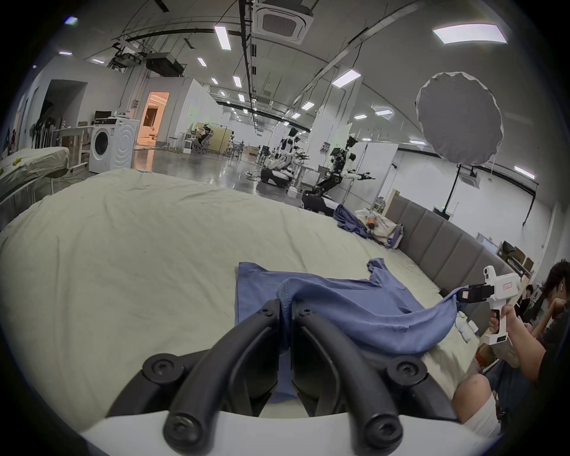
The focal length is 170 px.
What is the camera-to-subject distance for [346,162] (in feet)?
8.096

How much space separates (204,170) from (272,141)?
461.9 cm

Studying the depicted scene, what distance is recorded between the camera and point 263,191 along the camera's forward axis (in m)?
3.427

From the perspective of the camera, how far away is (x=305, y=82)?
538.9 cm

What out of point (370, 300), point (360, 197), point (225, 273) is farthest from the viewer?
point (360, 197)

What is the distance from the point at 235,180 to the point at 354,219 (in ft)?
10.492

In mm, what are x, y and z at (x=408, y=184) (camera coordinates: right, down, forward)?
(6463, -2328, 7155)

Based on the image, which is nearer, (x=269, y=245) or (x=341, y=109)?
(x=269, y=245)

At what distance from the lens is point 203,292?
27.9cm

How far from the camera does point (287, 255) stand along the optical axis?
1.667 feet

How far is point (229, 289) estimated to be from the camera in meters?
0.312

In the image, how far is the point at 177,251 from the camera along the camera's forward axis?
1.140 ft

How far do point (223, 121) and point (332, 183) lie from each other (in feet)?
23.194

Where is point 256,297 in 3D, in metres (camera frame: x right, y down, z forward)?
(-0.057, 0.137, 0.314)

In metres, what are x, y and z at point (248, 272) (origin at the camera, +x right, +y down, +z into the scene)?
(-0.082, 0.097, 0.364)

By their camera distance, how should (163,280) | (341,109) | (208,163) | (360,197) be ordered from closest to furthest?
(163,280), (360,197), (208,163), (341,109)

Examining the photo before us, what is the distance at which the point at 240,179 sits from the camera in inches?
149.51

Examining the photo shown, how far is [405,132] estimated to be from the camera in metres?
6.056

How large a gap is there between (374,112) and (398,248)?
7986 millimetres

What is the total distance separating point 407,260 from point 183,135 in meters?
7.354

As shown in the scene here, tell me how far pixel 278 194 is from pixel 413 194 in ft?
24.701

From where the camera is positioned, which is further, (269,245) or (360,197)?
(360,197)
